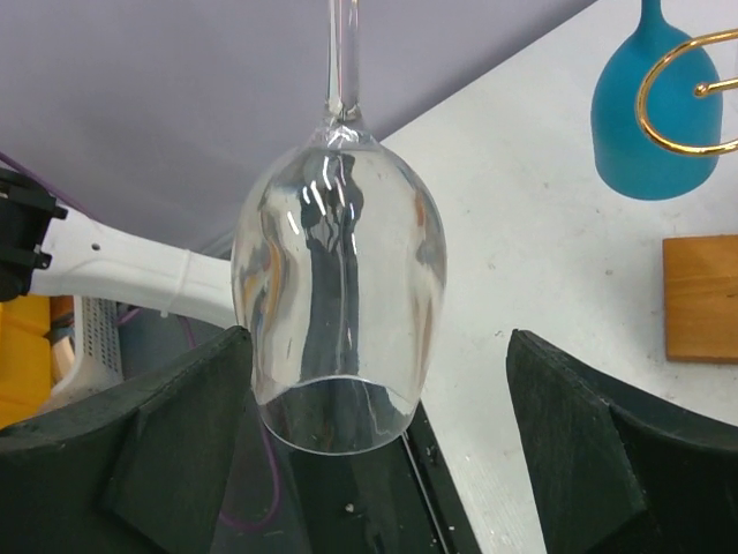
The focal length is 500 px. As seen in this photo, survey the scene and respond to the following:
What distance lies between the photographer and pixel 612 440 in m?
0.08

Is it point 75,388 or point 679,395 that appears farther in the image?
point 75,388

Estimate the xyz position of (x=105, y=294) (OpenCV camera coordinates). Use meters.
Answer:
(-0.229, 0.016, 0.443)

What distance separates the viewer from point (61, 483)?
0.208ft

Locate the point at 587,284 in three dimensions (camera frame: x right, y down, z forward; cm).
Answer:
(23.0, 0.8, 51.5)

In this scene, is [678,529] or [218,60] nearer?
[678,529]

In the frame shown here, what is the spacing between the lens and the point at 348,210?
124mm

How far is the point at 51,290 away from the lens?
0.42 metres

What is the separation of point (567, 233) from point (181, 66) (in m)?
0.49

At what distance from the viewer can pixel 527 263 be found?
0.56 metres

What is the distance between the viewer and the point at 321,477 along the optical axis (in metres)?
0.56

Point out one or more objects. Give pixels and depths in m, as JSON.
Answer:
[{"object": "bowl", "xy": [339, 289], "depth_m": 0.128}]

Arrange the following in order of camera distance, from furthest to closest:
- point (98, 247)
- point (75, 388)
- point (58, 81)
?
point (75, 388), point (58, 81), point (98, 247)

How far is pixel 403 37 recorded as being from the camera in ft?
2.15

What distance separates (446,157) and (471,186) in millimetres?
67

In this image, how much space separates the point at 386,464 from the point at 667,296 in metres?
0.33

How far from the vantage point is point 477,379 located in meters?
0.53

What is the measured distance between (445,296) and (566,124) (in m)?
0.27
